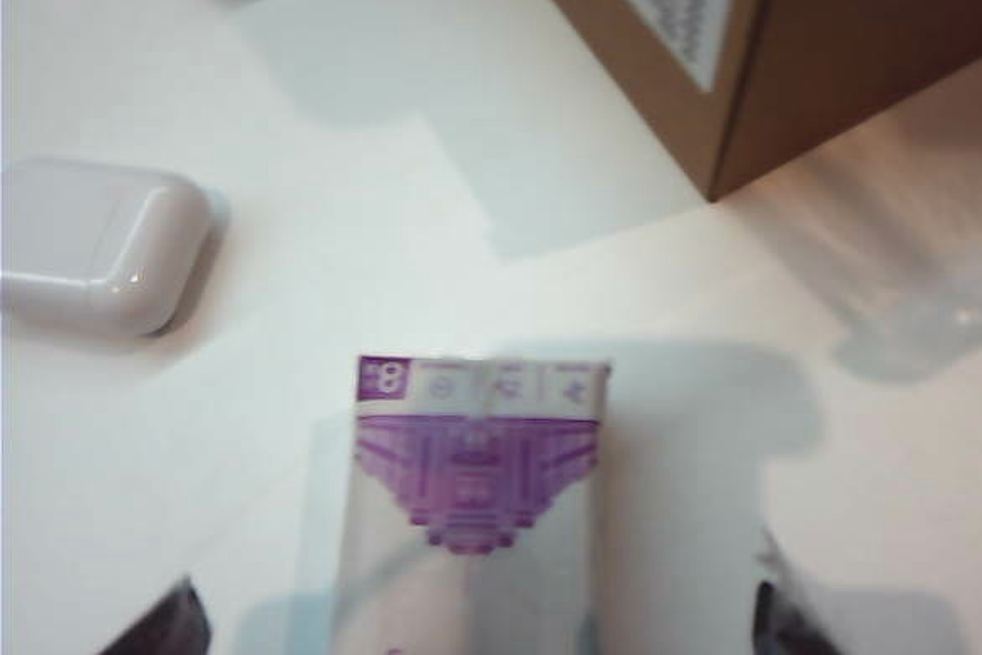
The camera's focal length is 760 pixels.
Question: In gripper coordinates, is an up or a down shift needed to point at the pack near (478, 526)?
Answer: The gripper should go down.

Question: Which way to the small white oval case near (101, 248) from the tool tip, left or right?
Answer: Should be left.

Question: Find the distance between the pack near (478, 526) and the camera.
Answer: 13.9 centimetres or so.

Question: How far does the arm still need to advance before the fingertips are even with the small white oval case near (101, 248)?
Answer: 10.0 centimetres along the approach axis.

